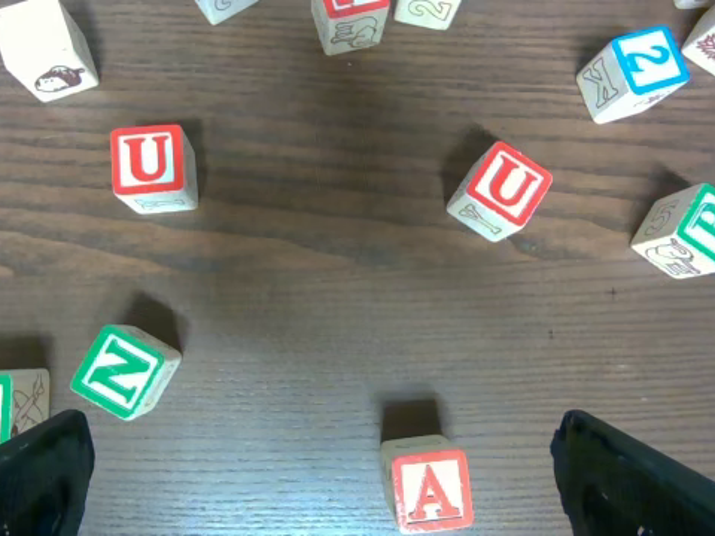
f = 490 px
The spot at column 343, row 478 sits 0.218 m from the camera.
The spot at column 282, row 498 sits 0.214 m from the camera.
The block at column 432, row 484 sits 0.194 m from the camera.
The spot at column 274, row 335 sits 0.224 m from the camera.
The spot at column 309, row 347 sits 0.225 m from the camera.
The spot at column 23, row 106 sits 0.225 m from the camera.
